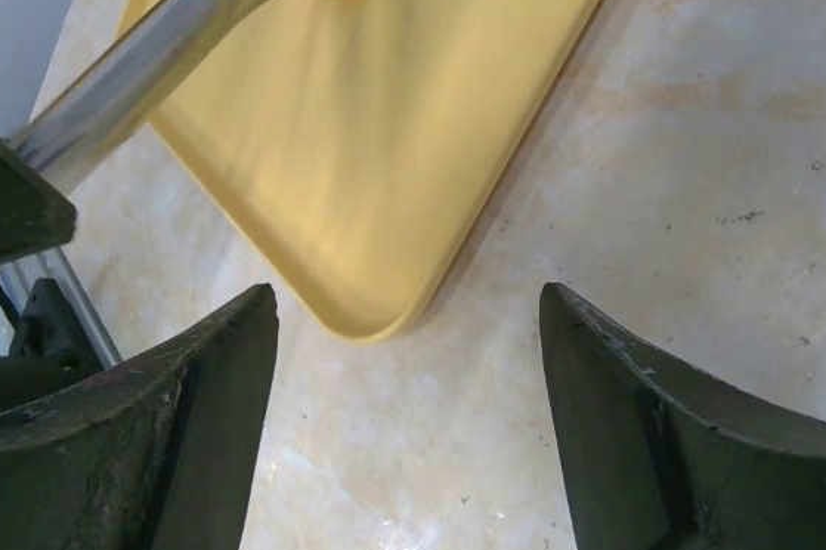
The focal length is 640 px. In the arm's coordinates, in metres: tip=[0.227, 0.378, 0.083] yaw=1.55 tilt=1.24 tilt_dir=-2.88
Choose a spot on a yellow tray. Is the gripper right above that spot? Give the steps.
Yellow tray: pixel (345, 123)
Going straight down, the gripper lands at: (549, 320)
Gap right in the picture ≈ -0.088 m
Gap up in the picture ≈ 0.087 m
Picture right, in the arm's axes = (cos(yaw), sin(yaw)) = (cos(1.55), sin(1.55)) = (0.021, 1.000)
Picture up, in the arm's axes = (-sin(yaw), cos(yaw)) = (-1.000, 0.021)
Move = gap right × picture right + gap up × picture up = -0.088 × (0.021, 1.000) + 0.087 × (-1.000, 0.021) = (-0.089, -0.086) m
Goal = tip + move = (0.227, 0.378) + (-0.089, -0.086) = (0.138, 0.292) m
Length of the move = √((-0.089)² + (-0.086)²) = 0.124 m
Lined up (within 0.02 m)? 0.124 ≥ 0.02, so no
